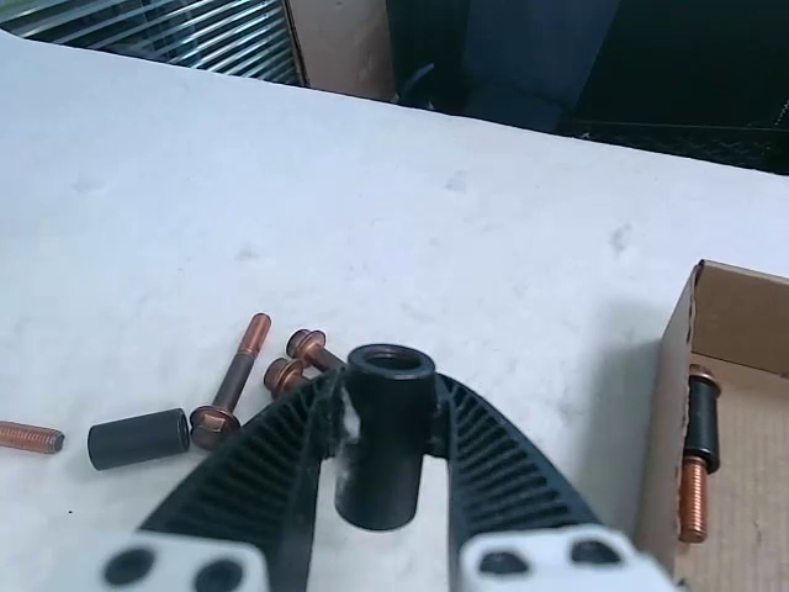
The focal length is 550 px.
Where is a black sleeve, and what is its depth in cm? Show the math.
Position in the image: (385, 437)
Opposite edges: (381, 530), (395, 345)
Size in the image = sqrt((395 - 381)^2 + (530 - 345)^2) = 186 px
True size: about 4.4 cm
Distance from the camera = focal length * true size / size in the image = 550 * 4.4 / 186 = 13.0 cm
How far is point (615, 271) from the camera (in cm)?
31.0
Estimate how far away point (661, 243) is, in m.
0.331
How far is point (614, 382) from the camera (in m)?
0.253
